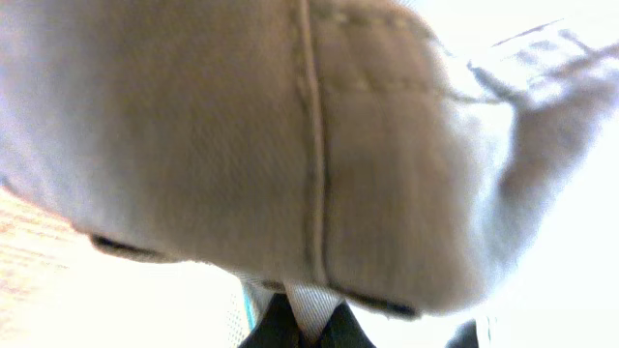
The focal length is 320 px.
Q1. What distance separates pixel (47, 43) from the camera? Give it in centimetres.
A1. 9.0 centimetres

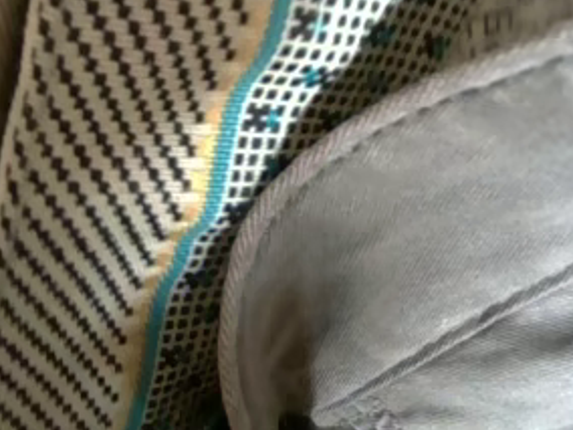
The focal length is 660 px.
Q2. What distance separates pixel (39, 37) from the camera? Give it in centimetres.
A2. 6.7 centimetres

